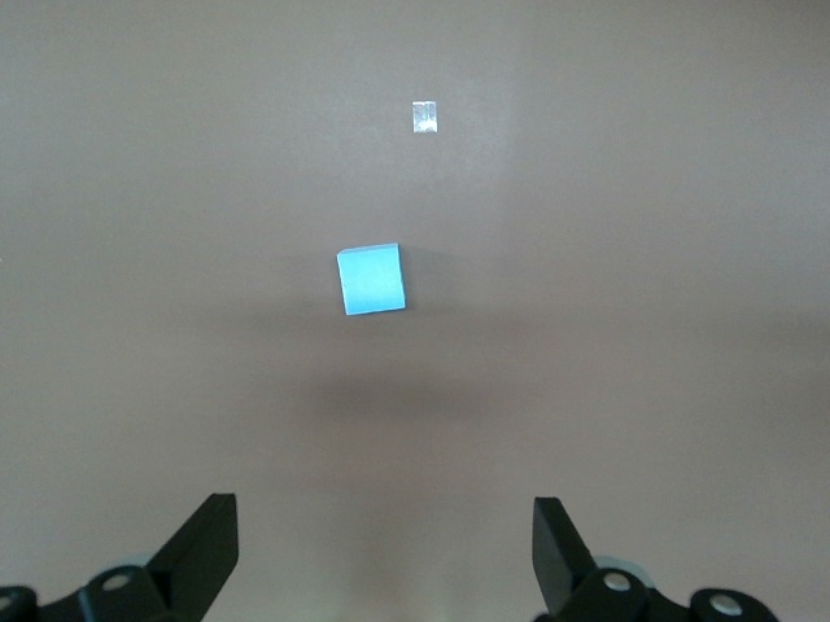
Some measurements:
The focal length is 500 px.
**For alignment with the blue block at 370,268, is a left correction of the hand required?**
yes

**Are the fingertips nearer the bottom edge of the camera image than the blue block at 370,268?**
yes

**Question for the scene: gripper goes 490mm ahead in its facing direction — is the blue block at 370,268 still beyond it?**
no

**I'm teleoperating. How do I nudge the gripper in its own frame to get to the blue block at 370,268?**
39mm to the left, 80mm up, 348mm forward

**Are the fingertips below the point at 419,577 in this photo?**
no

